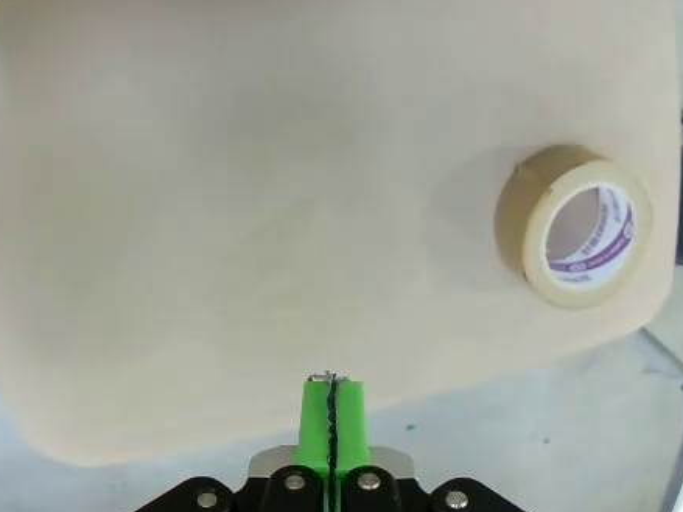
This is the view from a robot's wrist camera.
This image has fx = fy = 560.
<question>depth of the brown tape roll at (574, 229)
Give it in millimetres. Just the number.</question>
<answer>421</answer>
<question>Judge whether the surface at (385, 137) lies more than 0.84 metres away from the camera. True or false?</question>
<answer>False.</answer>
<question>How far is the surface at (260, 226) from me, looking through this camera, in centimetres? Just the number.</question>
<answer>38.4</answer>
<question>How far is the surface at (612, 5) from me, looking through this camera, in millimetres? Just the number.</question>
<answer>362</answer>
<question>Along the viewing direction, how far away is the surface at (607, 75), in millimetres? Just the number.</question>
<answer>383</answer>
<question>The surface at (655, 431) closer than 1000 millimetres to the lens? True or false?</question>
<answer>False.</answer>
